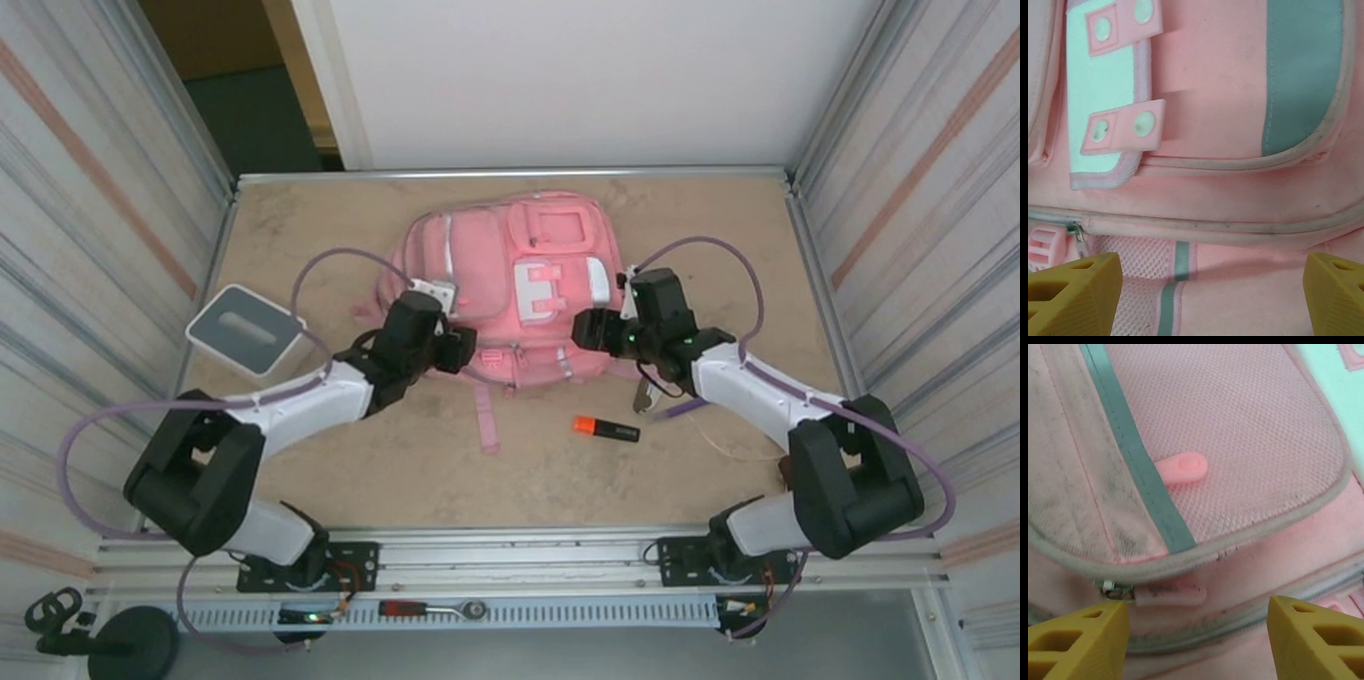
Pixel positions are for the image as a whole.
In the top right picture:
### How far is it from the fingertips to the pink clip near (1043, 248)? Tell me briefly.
The pink clip near (1043, 248) is located 16.2 centimetres from the end effector's fingertips.

